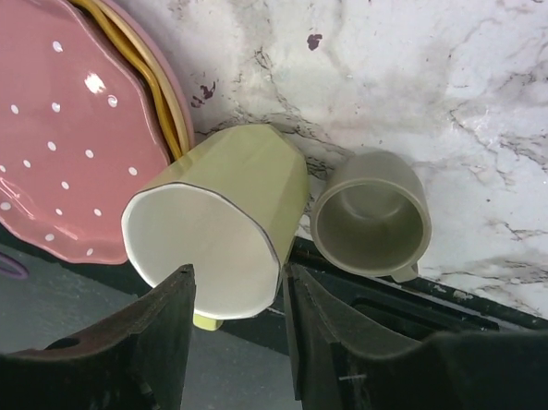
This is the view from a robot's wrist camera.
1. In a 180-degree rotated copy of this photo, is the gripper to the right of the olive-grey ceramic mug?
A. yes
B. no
A.
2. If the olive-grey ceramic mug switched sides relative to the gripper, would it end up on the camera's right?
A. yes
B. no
B.
